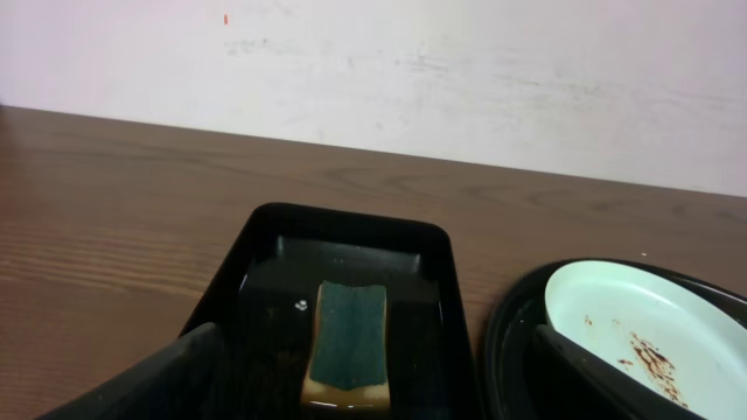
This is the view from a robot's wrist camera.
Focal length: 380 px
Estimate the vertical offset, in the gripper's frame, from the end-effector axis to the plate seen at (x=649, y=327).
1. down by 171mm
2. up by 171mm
1

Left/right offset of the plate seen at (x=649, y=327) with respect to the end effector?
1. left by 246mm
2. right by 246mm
2

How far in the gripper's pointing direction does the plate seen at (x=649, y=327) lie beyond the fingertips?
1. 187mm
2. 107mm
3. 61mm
1

